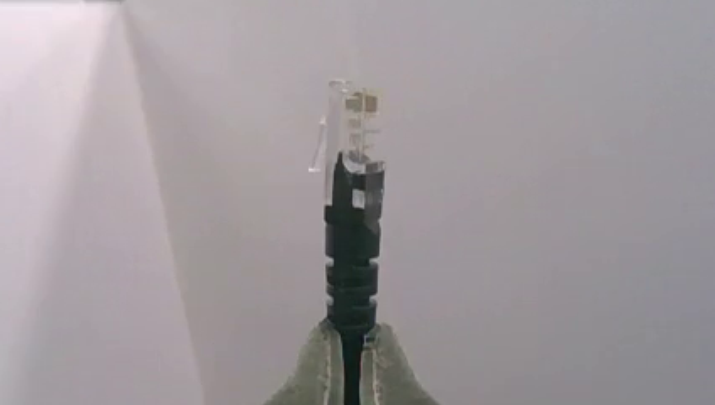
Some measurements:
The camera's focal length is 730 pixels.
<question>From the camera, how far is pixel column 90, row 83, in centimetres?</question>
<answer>91.0 cm.</answer>
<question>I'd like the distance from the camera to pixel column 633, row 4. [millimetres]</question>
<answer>The camera is 547 mm from pixel column 633, row 4.</answer>
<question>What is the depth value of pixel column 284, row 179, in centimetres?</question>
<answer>I'd say 80.2 cm.</answer>
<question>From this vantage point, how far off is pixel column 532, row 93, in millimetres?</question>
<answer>607 mm or so.</answer>
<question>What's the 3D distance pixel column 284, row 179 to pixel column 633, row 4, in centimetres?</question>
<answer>About 40.1 cm apart.</answer>
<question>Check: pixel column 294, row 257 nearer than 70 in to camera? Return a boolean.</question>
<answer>True</answer>
